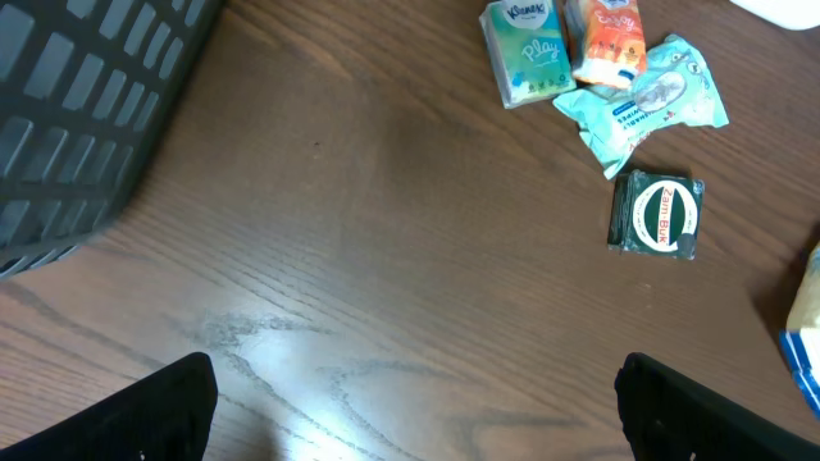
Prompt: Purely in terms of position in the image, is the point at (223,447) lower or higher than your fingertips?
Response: lower

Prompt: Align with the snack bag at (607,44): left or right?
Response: right

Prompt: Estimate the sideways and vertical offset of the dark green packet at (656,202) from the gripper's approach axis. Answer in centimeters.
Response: right by 19.0 centimetres, then down by 5.0 centimetres

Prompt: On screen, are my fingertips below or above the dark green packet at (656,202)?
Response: below

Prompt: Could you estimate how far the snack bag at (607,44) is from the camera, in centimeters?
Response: about 28.5 centimetres

